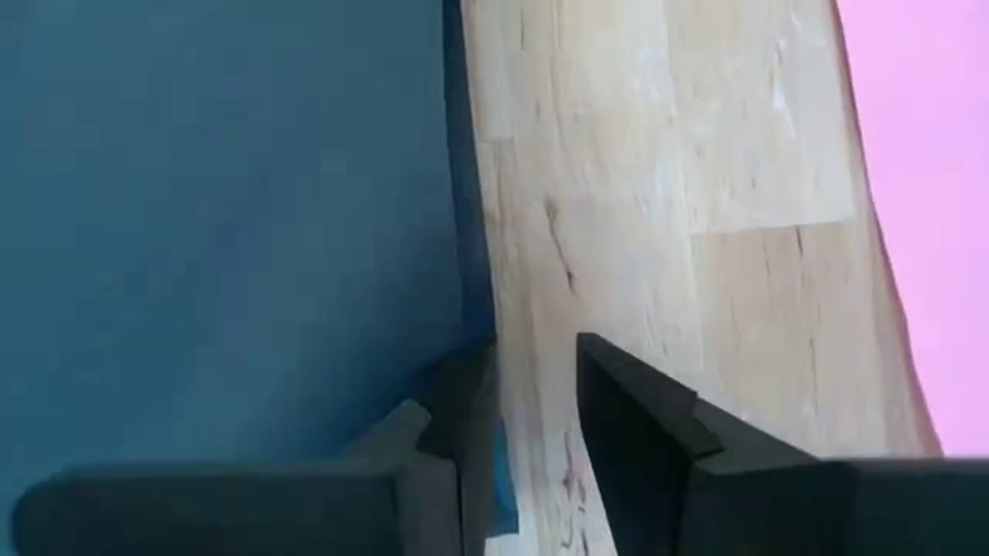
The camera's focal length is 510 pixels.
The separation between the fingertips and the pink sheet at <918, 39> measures 12.7 centimetres.
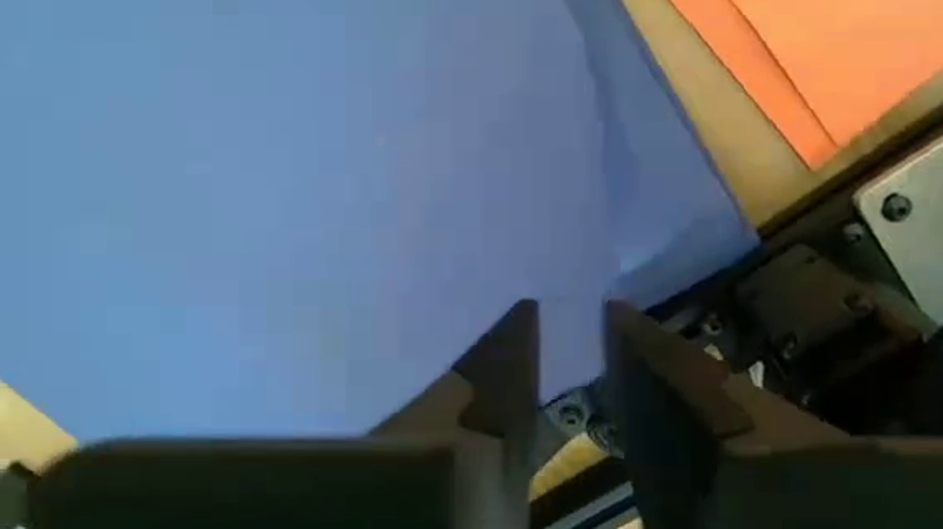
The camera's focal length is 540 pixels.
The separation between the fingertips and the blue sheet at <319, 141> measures 13.7 centimetres.
